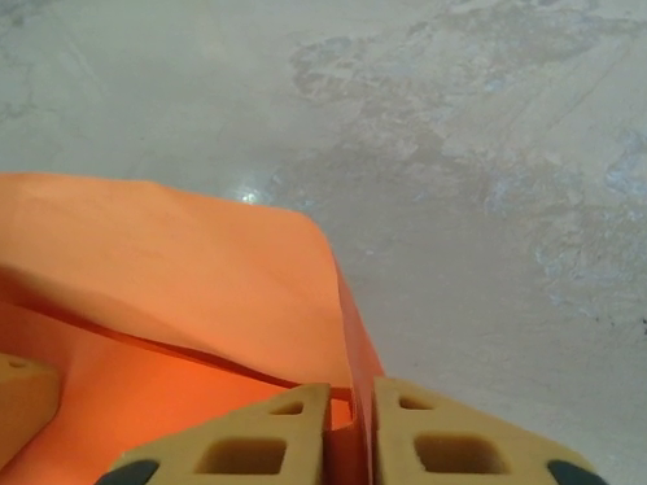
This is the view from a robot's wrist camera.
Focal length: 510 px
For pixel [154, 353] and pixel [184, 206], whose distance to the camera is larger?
Pixel [154, 353]
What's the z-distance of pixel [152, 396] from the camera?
0.156 m
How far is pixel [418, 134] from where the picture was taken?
0.374 m
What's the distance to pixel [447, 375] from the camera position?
0.281 m
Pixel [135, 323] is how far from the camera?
0.144 m
